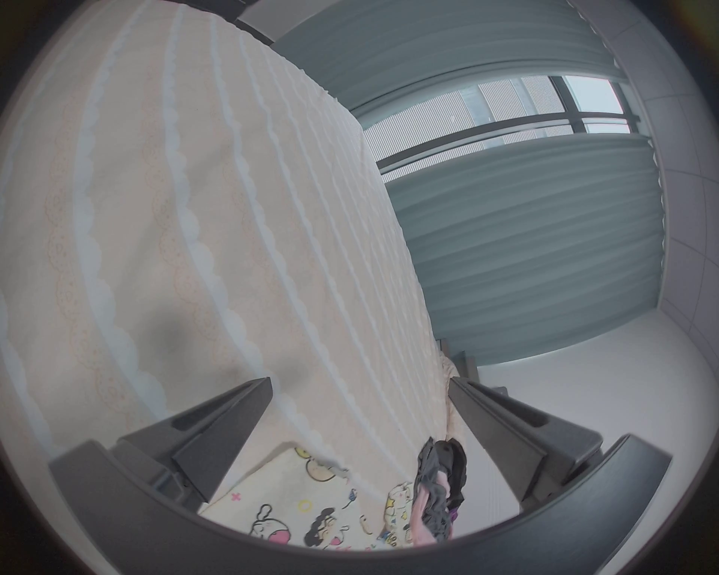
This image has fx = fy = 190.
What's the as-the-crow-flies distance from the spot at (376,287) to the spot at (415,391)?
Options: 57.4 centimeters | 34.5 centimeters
34.5 centimeters
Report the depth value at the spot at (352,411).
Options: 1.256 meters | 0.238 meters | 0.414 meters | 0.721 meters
0.238 meters
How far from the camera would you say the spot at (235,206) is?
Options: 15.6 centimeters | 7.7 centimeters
15.6 centimeters
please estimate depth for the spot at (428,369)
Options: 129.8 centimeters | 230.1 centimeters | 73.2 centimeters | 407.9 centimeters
73.2 centimeters
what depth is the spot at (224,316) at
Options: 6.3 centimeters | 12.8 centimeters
12.8 centimeters
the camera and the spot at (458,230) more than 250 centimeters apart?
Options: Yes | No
No
